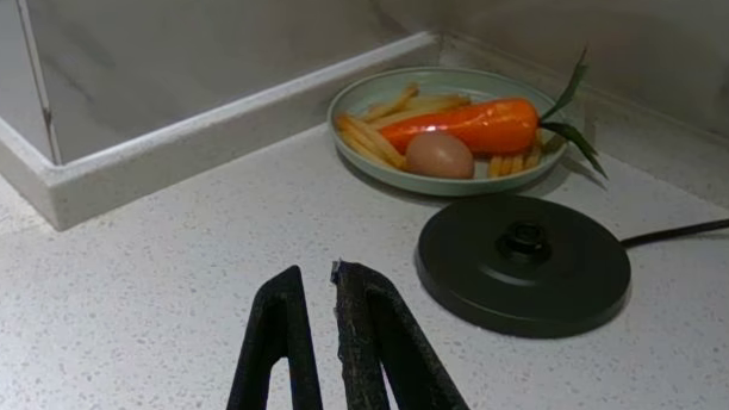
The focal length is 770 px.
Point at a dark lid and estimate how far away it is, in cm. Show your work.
Location: (519, 261)
Edge pixels: (418, 245), (628, 287)
Apparent size = sqrt((628 - 418)^2 + (287 - 245)^2) = 214 px
Real size ≈ 13.7 cm
Depth = focal length * real size / apparent size = 770 * 13.7 / 214 = 49.3 cm
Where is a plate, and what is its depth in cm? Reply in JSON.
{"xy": [429, 79], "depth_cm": 69.5}
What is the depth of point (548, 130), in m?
0.609
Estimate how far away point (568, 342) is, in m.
0.472
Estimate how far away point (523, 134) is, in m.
0.592
